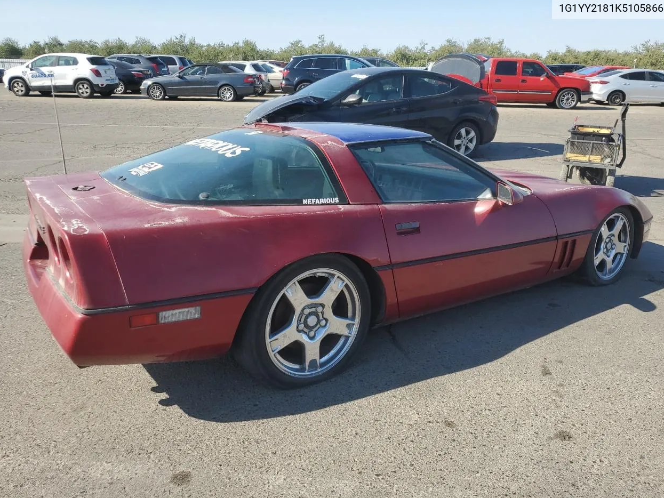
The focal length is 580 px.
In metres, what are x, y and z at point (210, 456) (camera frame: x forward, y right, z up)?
(2.54, -0.53, -0.90)

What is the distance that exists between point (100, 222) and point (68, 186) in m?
0.84

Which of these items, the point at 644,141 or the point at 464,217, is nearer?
the point at 464,217

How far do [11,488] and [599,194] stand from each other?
4145 mm

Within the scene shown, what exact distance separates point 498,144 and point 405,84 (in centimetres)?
336

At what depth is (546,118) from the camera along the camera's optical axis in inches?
669

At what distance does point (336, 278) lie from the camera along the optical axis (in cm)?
310

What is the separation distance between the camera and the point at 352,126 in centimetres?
399

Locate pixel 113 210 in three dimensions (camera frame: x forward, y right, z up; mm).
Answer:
(2824, -1058, 187)

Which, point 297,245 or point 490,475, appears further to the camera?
point 297,245

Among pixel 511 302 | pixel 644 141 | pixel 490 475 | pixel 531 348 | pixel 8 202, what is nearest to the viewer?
pixel 490 475

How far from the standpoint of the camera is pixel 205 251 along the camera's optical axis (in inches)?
107

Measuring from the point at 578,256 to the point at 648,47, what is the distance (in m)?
62.7

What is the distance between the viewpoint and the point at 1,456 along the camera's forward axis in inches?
98.0

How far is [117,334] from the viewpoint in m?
2.55

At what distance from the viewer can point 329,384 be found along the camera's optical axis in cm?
315

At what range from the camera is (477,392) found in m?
3.09

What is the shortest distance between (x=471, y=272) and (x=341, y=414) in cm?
131

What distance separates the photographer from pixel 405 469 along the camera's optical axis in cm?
249

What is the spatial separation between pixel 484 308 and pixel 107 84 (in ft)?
64.4

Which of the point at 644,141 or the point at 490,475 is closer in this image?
the point at 490,475

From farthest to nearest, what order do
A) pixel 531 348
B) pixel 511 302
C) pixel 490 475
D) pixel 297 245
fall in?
pixel 511 302
pixel 531 348
pixel 297 245
pixel 490 475

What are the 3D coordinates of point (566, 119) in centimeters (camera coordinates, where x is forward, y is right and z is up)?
(1703, 686, 381)
